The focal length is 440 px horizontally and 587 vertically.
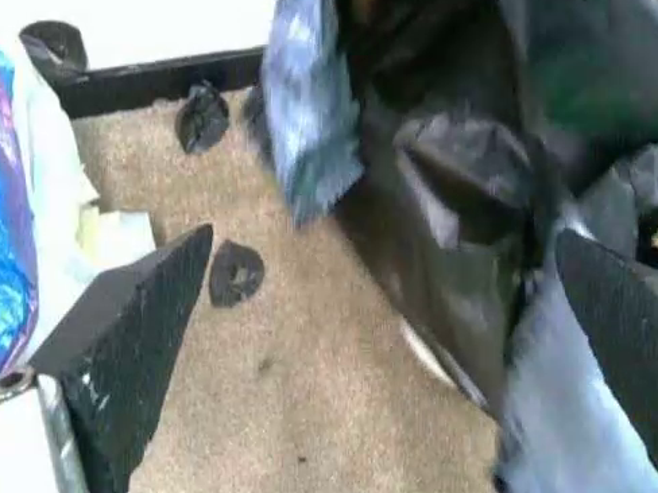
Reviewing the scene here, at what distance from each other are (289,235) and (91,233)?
0.209 m

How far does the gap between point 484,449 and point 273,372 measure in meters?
0.229

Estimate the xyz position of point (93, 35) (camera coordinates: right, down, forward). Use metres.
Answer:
(-0.276, -0.186, 0.520)

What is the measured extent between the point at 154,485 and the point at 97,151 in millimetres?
324

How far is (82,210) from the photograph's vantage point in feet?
1.494

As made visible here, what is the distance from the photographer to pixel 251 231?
53.3cm

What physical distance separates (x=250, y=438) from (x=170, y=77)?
361mm

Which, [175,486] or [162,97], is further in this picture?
[162,97]

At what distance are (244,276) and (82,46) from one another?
0.934ft

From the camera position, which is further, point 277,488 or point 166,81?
point 166,81

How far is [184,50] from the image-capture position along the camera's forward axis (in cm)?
55.8

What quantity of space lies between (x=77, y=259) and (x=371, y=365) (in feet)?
1.003

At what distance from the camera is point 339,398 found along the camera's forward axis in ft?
1.526

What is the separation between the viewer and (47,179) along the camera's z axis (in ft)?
1.402

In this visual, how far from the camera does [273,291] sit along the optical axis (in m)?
0.507

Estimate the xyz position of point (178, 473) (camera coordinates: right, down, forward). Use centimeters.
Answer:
(-14.4, 16.4, 42.8)

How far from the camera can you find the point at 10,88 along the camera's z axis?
1.367ft

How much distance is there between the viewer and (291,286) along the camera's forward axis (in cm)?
51.0

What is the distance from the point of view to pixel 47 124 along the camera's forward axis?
451 millimetres

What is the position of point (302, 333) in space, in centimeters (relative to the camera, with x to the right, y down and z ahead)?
(-2.8, 7.2, 49.0)
